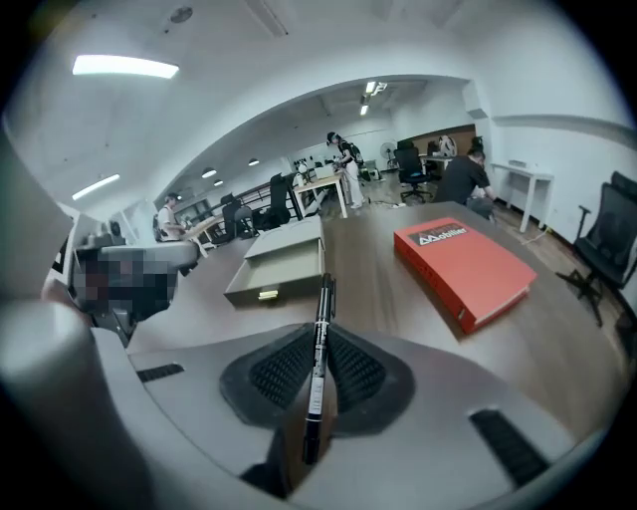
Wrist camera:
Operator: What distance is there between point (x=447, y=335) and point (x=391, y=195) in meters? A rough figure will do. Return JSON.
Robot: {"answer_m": 3.4}
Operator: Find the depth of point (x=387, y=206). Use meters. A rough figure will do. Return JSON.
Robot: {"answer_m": 2.5}
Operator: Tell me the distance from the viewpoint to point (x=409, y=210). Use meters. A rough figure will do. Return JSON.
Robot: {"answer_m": 0.5}
